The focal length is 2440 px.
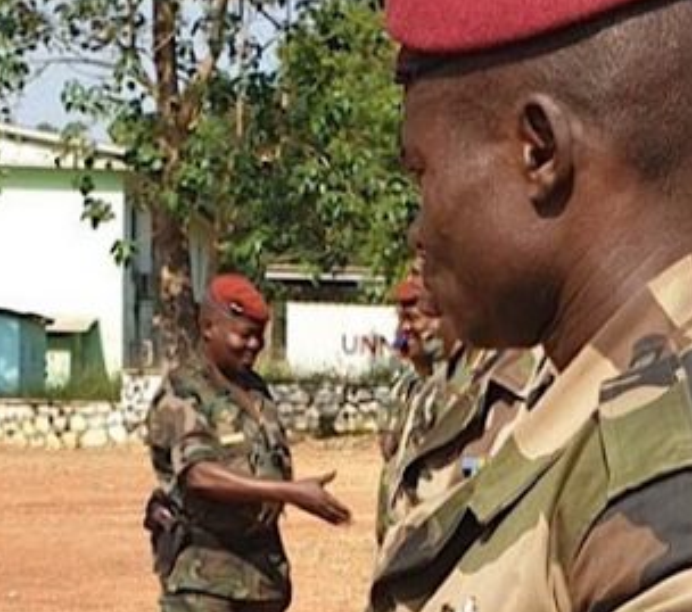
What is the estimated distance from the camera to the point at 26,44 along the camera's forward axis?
1391 inches

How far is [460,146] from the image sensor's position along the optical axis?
70.4 inches

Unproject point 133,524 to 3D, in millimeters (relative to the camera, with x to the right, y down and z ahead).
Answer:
(-1901, 1951, 21771)

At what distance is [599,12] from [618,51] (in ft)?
0.10

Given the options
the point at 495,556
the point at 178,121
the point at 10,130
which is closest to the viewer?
the point at 495,556

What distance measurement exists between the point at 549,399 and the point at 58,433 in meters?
35.9

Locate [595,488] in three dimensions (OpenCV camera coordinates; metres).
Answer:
(0.17, 0.12, 1.61)

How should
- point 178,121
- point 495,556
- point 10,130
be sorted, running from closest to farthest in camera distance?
point 495,556
point 178,121
point 10,130

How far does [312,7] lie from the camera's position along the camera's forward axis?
34515 mm

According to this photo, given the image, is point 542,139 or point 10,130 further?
point 10,130

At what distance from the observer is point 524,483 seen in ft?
5.51

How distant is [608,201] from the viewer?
1763 millimetres

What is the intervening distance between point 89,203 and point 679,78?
35264 millimetres

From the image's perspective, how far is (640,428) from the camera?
5.29 feet

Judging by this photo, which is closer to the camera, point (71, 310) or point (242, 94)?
point (242, 94)

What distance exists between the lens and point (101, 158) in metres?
41.8

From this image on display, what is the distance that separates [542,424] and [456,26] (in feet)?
0.95

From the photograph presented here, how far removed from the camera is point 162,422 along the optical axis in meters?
7.45

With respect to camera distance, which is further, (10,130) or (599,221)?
(10,130)

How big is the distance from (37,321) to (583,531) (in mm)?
43647

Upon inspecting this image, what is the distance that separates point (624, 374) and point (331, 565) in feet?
52.8

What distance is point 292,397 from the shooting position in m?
37.0

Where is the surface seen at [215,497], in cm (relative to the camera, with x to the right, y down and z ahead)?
(-39, 57, 731)
